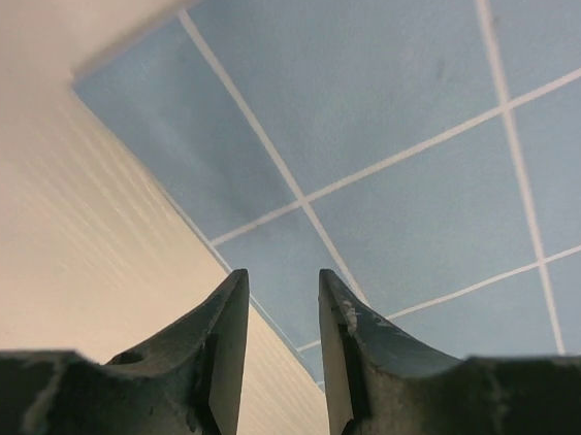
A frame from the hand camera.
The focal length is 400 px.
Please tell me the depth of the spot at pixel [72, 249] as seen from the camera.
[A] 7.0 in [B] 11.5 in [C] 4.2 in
[A] 7.0 in
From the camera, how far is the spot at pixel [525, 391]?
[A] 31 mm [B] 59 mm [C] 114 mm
[A] 31 mm
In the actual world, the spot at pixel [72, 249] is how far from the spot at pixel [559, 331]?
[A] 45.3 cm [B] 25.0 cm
[B] 25.0 cm
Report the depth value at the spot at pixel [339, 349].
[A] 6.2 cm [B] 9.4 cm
[B] 9.4 cm
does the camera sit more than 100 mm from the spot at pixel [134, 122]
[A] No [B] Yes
[B] Yes
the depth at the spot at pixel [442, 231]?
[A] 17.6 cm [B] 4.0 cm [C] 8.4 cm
[A] 17.6 cm
